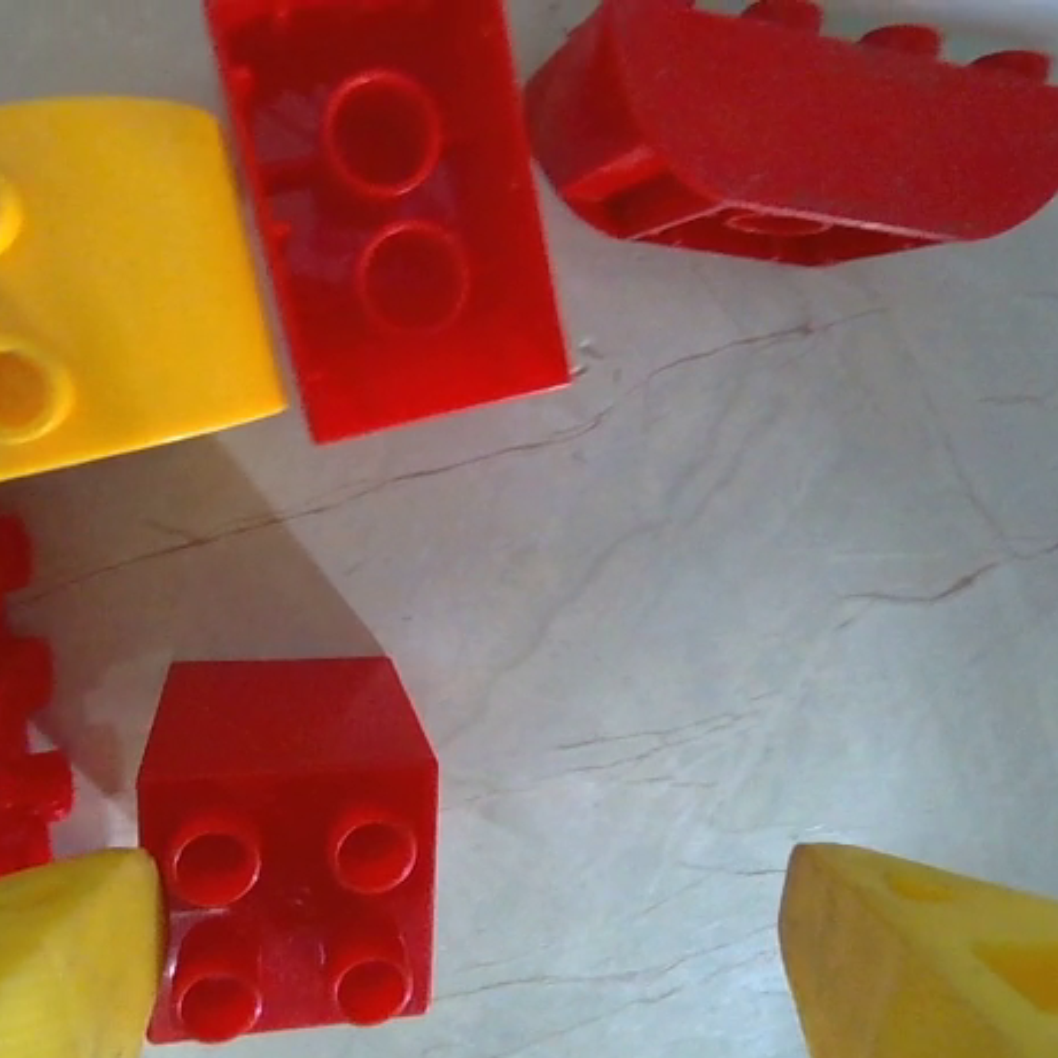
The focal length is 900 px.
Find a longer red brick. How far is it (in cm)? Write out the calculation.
Location: (384, 209)
Opposite edges: (255, 224), (530, 169)
Apparent size = sqrt((530 - 255)^2 + (224 - 169)^2) = 280 px
Real size: about 3.1 cm
Depth = focal length * real size / apparent size = 900 * 3.1 / 280 = 10.0 cm
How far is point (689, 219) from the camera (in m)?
0.109
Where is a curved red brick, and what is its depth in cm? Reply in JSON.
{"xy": [811, 127], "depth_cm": 9.9}
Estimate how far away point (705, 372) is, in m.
0.136
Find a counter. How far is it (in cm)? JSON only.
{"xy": [843, 646], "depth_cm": 15.1}
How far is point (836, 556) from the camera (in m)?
0.147
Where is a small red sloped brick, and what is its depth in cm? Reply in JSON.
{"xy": [288, 838], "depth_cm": 9.5}
